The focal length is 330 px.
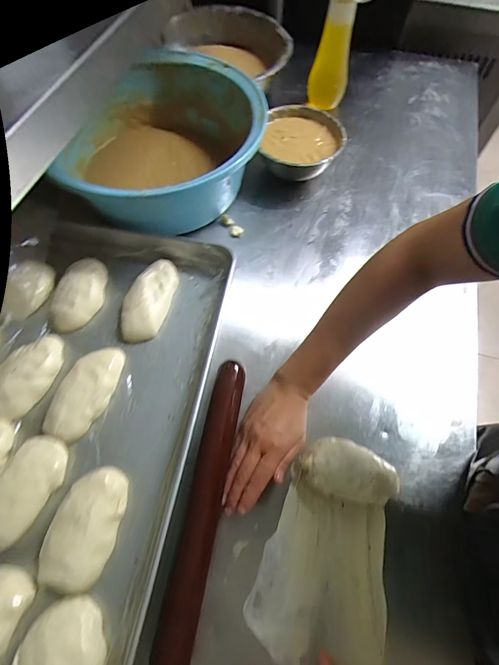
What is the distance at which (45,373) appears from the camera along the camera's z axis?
45.8cm

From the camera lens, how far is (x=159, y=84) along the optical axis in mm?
664

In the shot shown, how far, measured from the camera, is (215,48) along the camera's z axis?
0.94 m

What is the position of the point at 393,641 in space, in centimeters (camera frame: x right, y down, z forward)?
(19.5, 41.9, 45.3)

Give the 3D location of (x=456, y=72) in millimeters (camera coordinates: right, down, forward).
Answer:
(522, -655, 841)

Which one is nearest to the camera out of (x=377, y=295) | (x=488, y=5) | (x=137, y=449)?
(x=377, y=295)

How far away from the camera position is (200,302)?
53.0 centimetres

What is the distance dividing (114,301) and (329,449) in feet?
1.26

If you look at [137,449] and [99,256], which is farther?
[99,256]

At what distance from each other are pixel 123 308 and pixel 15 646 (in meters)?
0.39

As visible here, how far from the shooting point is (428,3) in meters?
0.81

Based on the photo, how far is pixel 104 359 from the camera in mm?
464

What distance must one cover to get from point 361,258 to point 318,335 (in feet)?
0.77

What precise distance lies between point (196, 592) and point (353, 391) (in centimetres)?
30.2

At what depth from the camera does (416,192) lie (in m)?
0.63

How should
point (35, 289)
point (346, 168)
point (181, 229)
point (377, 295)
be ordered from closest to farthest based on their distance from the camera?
point (377, 295) < point (35, 289) < point (181, 229) < point (346, 168)

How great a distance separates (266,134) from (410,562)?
2.488 feet

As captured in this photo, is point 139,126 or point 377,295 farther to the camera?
point 139,126

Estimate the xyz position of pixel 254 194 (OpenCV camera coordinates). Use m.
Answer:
(0.010, -0.274, 0.665)

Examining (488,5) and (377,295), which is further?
(488,5)

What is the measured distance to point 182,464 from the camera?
43.7 cm

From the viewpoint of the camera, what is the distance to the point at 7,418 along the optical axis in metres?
0.44

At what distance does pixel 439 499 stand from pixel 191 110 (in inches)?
31.38
